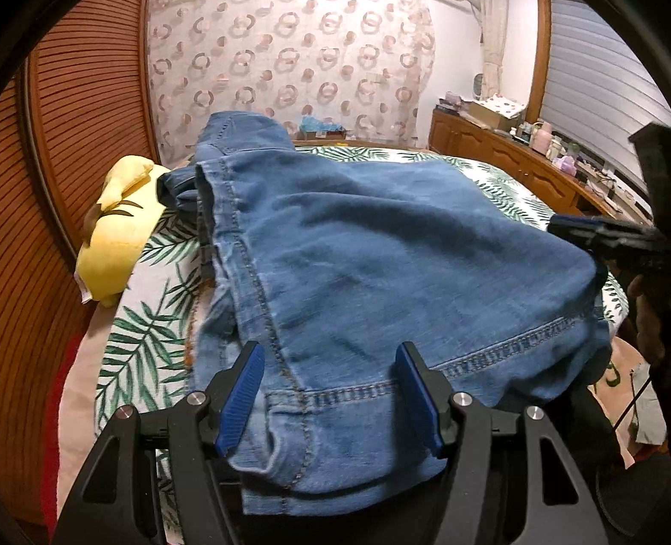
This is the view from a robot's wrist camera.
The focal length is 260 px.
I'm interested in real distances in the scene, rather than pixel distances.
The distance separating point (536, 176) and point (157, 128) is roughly 108.1 inches.
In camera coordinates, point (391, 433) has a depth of 3.7 inches.
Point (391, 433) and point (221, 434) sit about 2.7 inches from each other.
